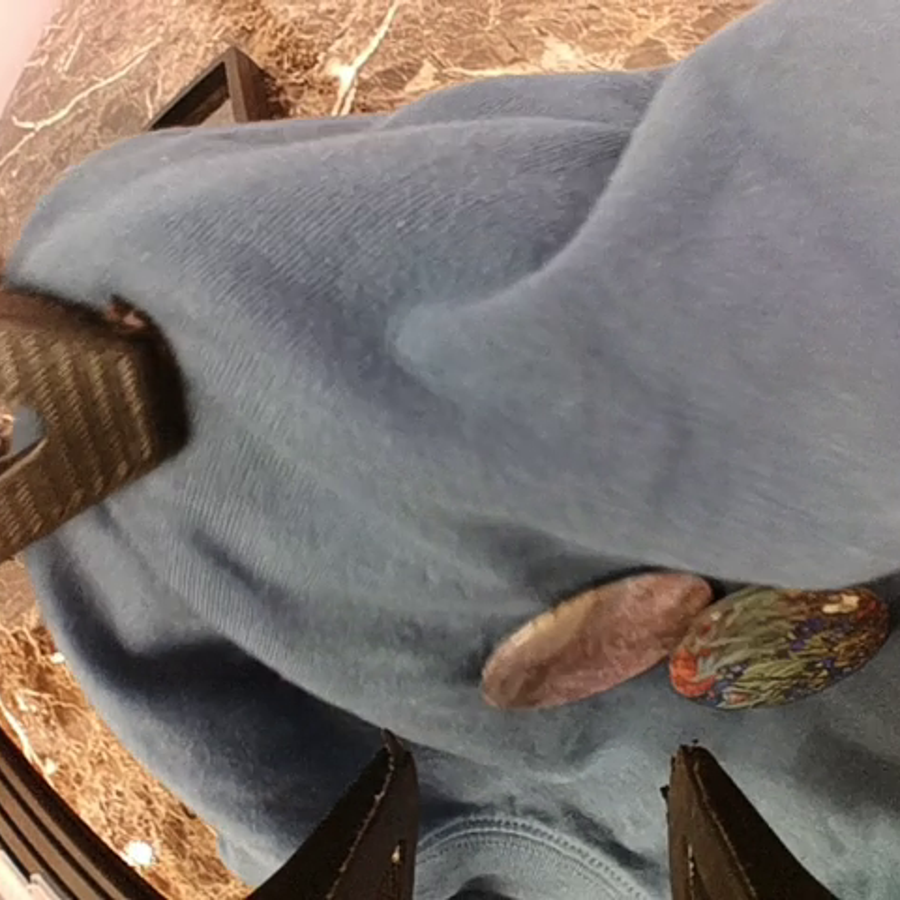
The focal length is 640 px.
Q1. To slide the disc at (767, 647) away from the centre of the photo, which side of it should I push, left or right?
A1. left

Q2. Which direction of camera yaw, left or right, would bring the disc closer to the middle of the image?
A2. right

